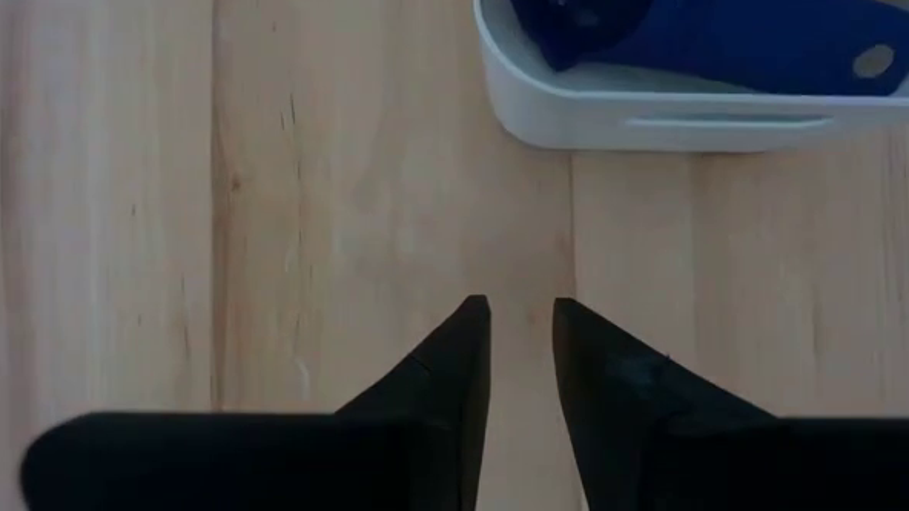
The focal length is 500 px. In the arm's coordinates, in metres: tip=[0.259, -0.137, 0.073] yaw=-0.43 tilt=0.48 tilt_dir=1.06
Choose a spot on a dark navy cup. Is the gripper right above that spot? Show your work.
Dark navy cup: at (730, 20)
Where the gripper would land: (505, 317)
Offset right in the picture: about 0.068 m
Offset up in the picture: about 0.093 m
Picture right, in the arm's axes = (cos(yaw), sin(yaw)) = (cos(-0.43), sin(-0.43)) = (0.909, -0.417)
Picture up, in the arm's axes = (-sin(yaw), cos(yaw)) = (0.417, 0.909)
Move = offset right * picture right + offset up * picture up = 0.068 * (0.909, -0.417) + 0.093 * (0.417, 0.909) = (0.101, 0.056) m
New position = tip + move = (0.259, -0.137) + (0.101, 0.056) = (0.360, -0.081) m
Distance to move = sqrt(0.101^2 + 0.056^2) = 0.115 m
Lined up (within 0.02 m)? 0.115 >= 0.02, so no
